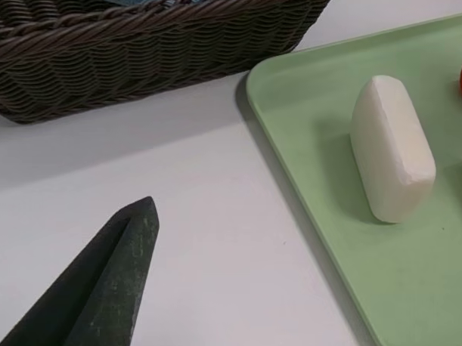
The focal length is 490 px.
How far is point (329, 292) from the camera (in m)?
0.312
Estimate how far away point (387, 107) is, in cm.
31.1
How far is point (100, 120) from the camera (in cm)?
35.8
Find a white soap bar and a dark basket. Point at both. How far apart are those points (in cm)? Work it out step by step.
White soap bar: at (392, 149), depth: about 29.9 cm
Dark basket: at (29, 69), depth: about 28.5 cm
Gap across the image: about 22.1 cm
Depth gap = 29.9 - 28.5 = 1.4 cm
Total distance = sqrt(gap across the image^2 + depth gap^2) = sqrt(22.1^2 + 1.4^2) = 22.1 cm
